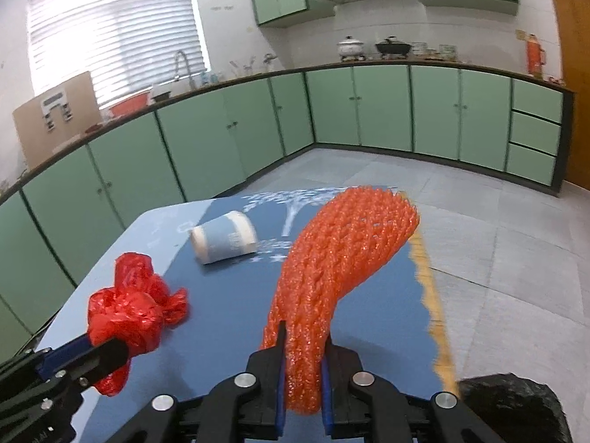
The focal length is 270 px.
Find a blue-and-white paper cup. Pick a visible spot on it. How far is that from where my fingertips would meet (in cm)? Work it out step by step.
Where the fingertips would meet: at (304, 332), depth ≈ 12.9 cm
Blue-and-white paper cup: at (223, 236), depth ≈ 32.5 cm
Forward = object depth - fingertip depth = 32.5 - 12.9 = 19.6 cm
Right of the fingertips ≈ -9.9 cm
Down from the fingertips ≈ -6.4 cm
Distance = √(forward² + right² + down²) = √(19.6² + (-9.9)² + (-6.4)²) = 22.9 cm
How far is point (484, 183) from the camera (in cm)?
145.9
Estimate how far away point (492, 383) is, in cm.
32.2
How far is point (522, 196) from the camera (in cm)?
128.6
